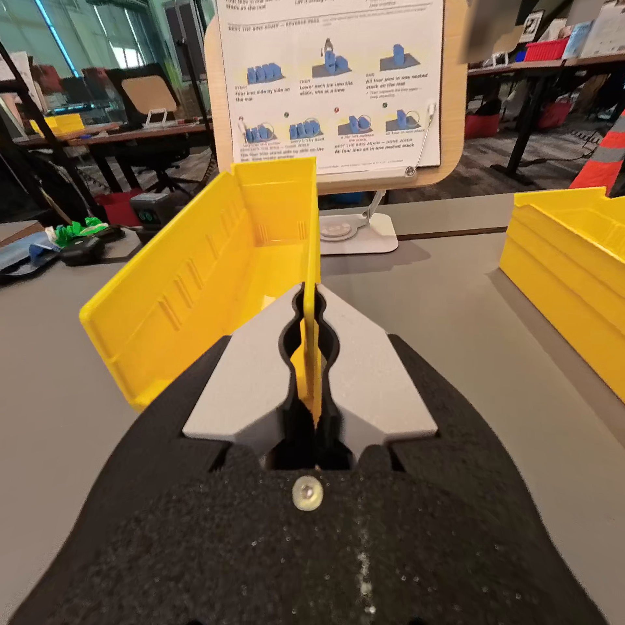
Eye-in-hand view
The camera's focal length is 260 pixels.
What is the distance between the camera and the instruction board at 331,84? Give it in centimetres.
34.9
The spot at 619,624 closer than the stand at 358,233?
yes
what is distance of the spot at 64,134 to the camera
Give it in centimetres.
201.1
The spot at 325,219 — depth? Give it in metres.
0.567
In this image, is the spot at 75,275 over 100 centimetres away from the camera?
no
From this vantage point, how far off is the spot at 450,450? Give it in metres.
0.060
